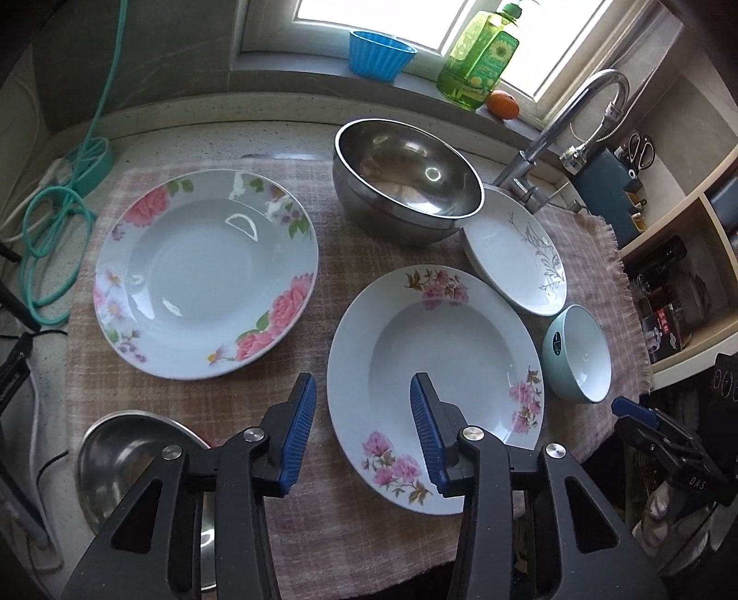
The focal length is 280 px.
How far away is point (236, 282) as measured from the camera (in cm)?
20.7

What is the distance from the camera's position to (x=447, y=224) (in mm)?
208

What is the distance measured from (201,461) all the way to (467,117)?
584 mm

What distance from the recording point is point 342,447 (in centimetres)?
16.0

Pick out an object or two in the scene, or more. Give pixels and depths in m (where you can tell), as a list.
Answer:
- rose plate (206,273): 0.201 m
- small steel bowl (129,462)
- pink-blossom plate (436,383)
- pale blue bowl (582,354): 0.261 m
- checked cloth (332,259): 0.241 m
- grey-leaf plate (514,256): 0.329 m

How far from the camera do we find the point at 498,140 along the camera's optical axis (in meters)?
0.469

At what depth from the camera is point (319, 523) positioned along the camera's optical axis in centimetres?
15.5

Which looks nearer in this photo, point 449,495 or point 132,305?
point 449,495

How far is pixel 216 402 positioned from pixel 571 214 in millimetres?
702

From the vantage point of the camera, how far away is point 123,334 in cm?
13.7

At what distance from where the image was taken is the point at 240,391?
0.178 metres

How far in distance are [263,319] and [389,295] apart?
0.314 ft

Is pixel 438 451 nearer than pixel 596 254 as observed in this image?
Yes

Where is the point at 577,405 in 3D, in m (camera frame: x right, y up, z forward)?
(0.276, -0.128, 0.273)

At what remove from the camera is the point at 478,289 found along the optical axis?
0.249m

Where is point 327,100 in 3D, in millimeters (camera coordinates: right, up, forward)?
(-56, 310, 343)

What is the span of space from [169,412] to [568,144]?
93.9 centimetres
